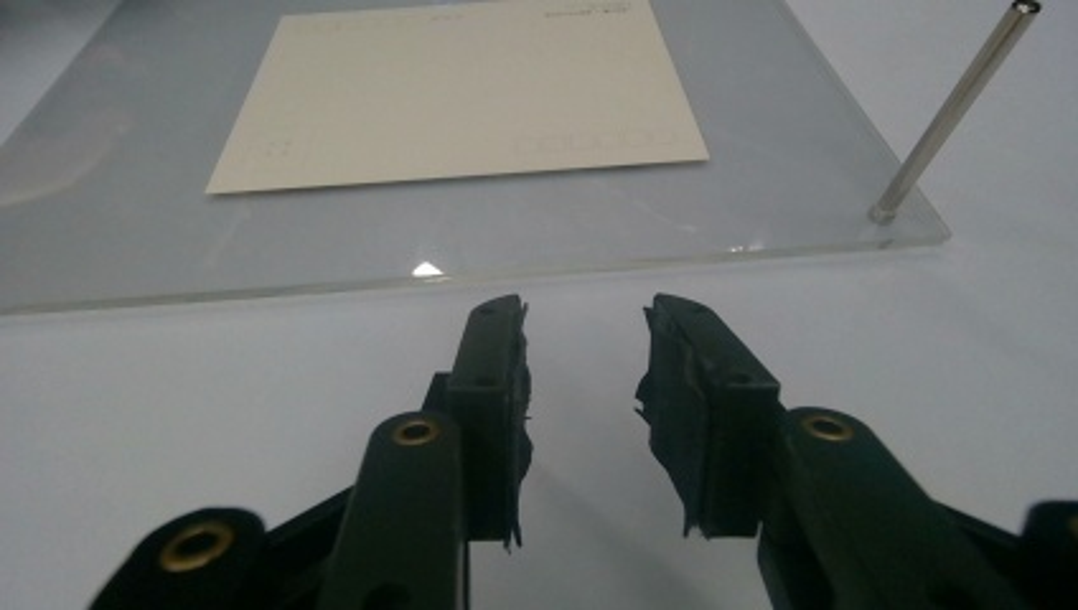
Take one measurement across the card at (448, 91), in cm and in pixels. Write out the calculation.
True span: about 18.9 cm
Edge pixels: (242, 106), (675, 76)
Span in pixels = sqrt((675 - 242)^2 + (106 - 76)^2) = 434 px
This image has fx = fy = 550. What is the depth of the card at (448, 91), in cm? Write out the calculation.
Depth = focal length * true span / span in pixels = 550 * 18.9 / 434 = 24.0 cm
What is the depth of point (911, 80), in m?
0.238
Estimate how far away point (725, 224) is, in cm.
18.8
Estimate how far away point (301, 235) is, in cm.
19.1
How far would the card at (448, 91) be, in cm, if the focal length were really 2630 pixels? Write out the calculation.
Depth = focal length * true span / span in pixels = 2630 * 18.9 / 434 = 114.5 cm
